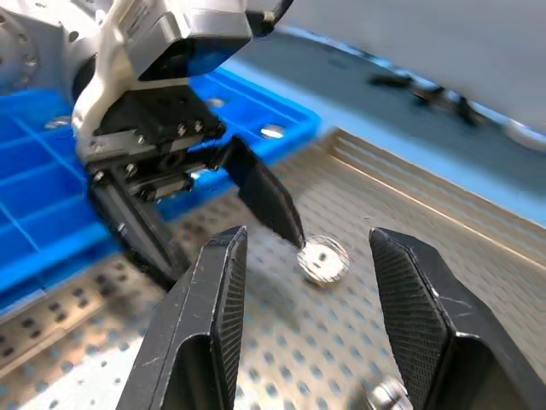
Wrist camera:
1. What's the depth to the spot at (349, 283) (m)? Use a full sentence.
In this image, the depth of the spot at (349, 283) is roughly 0.281 metres.
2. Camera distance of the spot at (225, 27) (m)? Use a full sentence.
The camera sees the spot at (225, 27) at a depth of 0.138 metres.
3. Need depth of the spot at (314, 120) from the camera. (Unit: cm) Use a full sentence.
Along the camera's viewing axis, the spot at (314, 120) is 37.4 centimetres out.
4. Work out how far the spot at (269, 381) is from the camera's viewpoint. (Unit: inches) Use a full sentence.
Seen from the camera, the spot at (269, 381) lies at a depth of 8.4 inches.
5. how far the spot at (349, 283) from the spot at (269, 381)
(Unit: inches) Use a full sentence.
As the crow flies, the spot at (349, 283) to the spot at (269, 381) is 4.2 inches.
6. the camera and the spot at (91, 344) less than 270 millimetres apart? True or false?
True
